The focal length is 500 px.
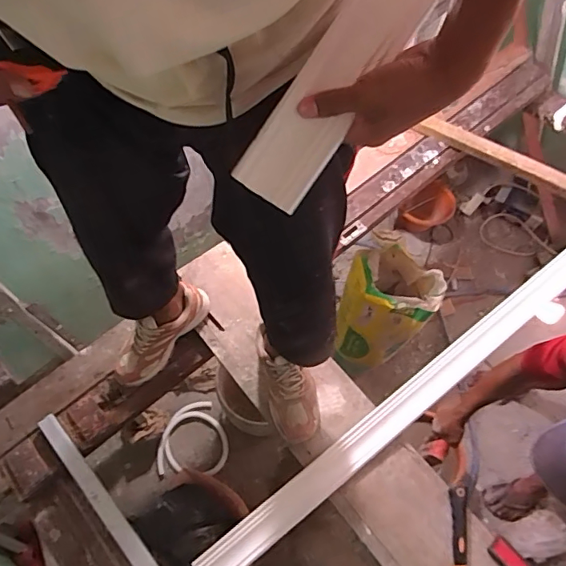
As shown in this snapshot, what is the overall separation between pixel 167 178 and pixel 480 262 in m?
1.811

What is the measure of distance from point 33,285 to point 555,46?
1902 millimetres

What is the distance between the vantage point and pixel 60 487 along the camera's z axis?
1087mm

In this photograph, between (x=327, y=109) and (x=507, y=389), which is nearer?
(x=327, y=109)

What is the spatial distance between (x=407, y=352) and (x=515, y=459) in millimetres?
511

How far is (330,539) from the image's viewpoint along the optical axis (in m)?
1.721

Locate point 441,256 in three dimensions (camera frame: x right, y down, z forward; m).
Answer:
(0.677, -0.117, 2.189)

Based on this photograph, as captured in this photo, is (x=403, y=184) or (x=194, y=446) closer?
(x=403, y=184)

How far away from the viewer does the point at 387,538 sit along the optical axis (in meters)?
1.015

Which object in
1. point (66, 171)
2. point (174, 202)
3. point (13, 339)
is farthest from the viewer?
point (13, 339)

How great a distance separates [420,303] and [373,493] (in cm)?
71.1

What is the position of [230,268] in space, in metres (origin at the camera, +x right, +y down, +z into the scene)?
(-0.138, -0.039, 1.281)

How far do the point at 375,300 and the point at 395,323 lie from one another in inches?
4.47

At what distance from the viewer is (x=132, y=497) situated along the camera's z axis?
1713 mm

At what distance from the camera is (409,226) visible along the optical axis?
2207 millimetres

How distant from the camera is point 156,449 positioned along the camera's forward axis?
5.824 feet

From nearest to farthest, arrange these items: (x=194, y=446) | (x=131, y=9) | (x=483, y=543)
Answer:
1. (x=131, y=9)
2. (x=483, y=543)
3. (x=194, y=446)

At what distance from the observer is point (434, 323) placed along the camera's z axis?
202.4cm

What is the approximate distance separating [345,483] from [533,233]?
161.8cm

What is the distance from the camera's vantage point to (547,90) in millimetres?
1726

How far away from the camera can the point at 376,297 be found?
5.167 ft

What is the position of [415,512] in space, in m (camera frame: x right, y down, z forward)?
(0.266, 0.465, 1.042)

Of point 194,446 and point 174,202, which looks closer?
point 174,202
